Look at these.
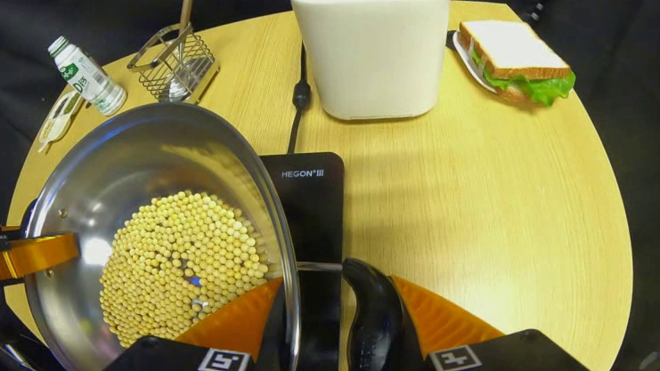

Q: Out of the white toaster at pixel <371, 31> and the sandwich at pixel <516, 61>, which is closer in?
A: The white toaster.
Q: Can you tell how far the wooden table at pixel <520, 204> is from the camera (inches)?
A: Roughly 8.6 in.
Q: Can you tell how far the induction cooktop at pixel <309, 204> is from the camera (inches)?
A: Roughly 8.3 in.
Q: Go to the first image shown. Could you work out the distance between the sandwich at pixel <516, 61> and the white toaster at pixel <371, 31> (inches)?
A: Roughly 6.8 in.
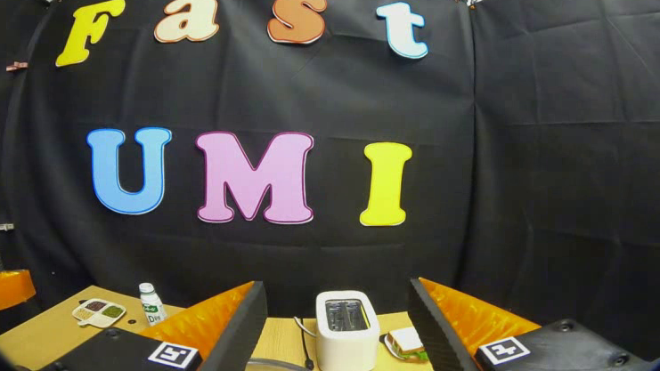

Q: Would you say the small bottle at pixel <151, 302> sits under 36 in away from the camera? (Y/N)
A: Y.
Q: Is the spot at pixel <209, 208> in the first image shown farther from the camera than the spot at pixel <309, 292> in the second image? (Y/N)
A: N.
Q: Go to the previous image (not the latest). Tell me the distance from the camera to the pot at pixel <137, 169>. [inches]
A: Roughly 8.1 in.
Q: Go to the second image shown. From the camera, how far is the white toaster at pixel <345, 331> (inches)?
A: Roughly 19.7 in.
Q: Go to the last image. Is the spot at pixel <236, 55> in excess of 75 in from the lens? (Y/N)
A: N.
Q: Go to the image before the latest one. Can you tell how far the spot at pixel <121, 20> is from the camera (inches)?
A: Roughly 18.9 in.
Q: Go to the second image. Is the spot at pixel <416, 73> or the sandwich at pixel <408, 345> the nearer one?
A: The sandwich at pixel <408, 345>.
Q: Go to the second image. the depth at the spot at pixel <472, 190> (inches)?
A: Roughly 42.0 in.
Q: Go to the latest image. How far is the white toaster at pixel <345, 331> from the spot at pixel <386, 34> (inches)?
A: Roughly 43.9 in.
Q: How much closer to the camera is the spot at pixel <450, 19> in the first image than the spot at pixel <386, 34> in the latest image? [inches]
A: 24.3 in.
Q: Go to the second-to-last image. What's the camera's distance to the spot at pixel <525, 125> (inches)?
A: Roughly 9.7 in.
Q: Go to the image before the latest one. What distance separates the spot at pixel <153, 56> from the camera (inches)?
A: Roughly 18.8 in.
